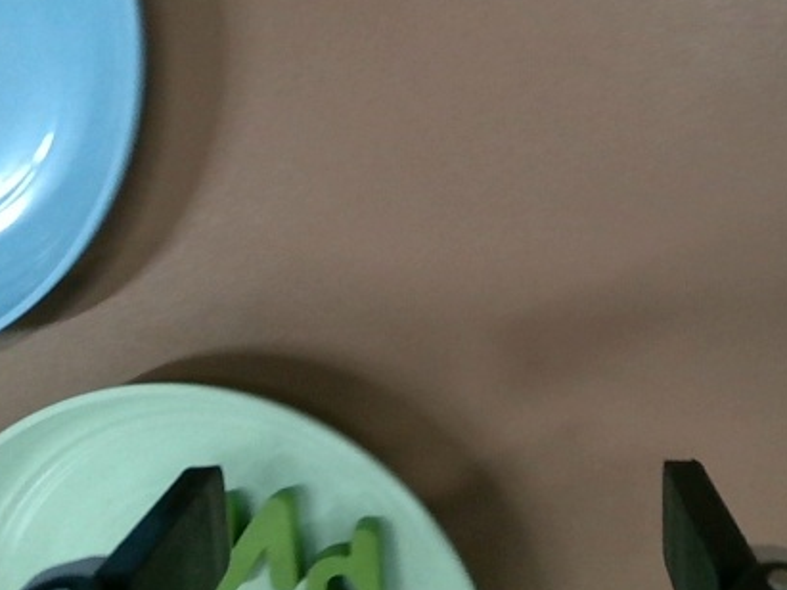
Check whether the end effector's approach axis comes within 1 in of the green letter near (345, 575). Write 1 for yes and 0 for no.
0
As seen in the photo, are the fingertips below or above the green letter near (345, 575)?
Above
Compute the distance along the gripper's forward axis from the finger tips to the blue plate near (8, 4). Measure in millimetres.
Approximately 92 mm
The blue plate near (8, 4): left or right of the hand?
Left
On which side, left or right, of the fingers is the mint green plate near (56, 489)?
Left
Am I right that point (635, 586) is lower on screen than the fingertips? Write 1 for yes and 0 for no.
1
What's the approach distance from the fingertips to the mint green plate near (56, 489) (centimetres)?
Approximately 8.0 cm
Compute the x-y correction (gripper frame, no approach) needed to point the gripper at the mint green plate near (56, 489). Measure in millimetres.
136 mm left, then 46 mm down
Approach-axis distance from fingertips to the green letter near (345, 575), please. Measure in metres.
Approximately 0.070 m
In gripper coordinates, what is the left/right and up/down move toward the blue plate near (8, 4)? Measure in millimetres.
148 mm left, then 115 mm up
